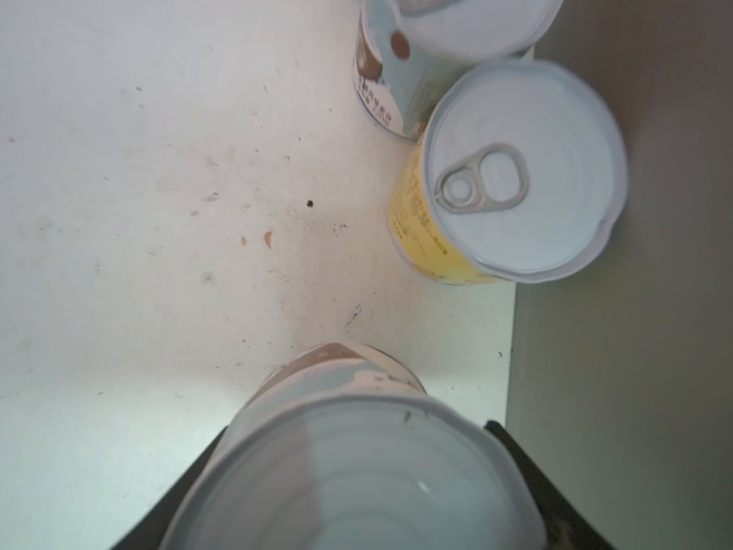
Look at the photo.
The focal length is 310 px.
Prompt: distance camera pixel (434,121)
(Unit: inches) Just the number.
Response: 4.2

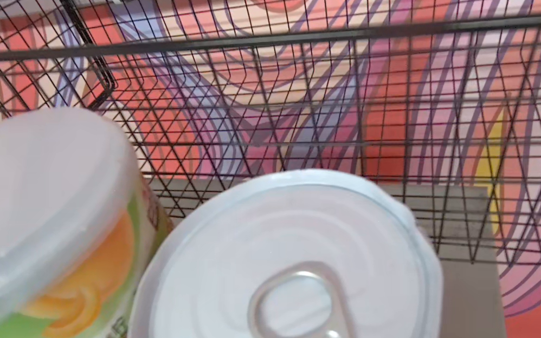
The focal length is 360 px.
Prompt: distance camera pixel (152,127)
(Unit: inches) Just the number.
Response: 15.1

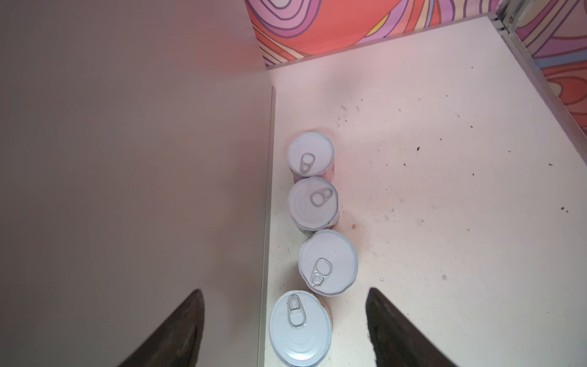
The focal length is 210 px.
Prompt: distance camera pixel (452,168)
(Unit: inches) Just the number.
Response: 12.7

